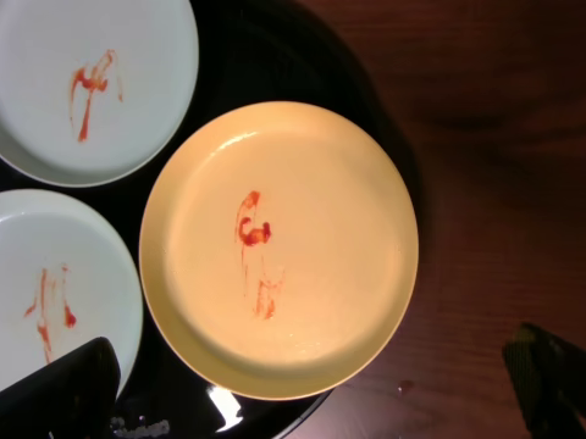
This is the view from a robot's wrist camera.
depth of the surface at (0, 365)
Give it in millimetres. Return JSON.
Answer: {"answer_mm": 292}
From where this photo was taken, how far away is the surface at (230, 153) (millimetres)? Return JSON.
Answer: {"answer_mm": 272}
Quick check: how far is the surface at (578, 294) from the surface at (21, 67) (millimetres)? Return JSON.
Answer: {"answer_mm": 420}
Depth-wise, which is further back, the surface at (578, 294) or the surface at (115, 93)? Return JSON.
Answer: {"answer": "surface at (115, 93)"}
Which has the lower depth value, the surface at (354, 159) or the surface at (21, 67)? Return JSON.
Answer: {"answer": "surface at (354, 159)"}
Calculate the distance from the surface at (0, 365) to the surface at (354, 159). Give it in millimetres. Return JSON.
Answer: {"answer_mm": 294}
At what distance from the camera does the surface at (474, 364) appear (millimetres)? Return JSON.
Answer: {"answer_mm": 250}
